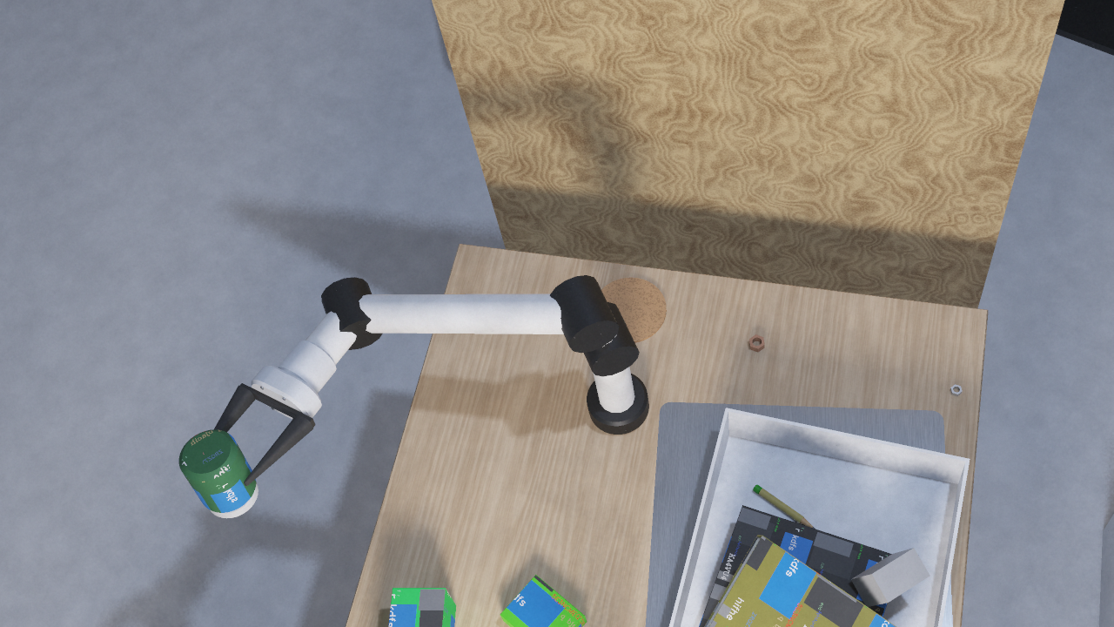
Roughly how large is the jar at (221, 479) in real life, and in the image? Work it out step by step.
True size ~ 10.9 cm
Edges: (196, 434), (241, 514)
Size in pixels = sqrt((241 - 196)**2 + (514 - 434)**2) = 92 px
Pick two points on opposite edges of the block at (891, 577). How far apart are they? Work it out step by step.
True size ~ 7.9 cm
Edges: (861, 595), (920, 560)
Size in pixels = sqrt((920 - 861)**2 + (595 - 560)**2) = 69 px
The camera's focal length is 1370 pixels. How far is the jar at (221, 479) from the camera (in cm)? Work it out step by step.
Depth = focal length * true size / size in pixels = 1370 * 10.9 / 92 = 162.3 cm
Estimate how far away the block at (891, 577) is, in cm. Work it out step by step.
Depth = focal length * true size / size in pixels = 1370 * 7.9 / 69 = 156.9 cm
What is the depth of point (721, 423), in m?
1.719
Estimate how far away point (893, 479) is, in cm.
173.0
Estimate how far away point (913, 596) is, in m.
1.655
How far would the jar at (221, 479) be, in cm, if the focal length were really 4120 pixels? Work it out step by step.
Depth = focal length * true size / size in pixels = 4120 * 10.9 / 92 = 488.1 cm
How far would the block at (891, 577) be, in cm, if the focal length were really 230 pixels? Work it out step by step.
Depth = focal length * true size / size in pixels = 230 * 7.9 / 69 = 26.3 cm
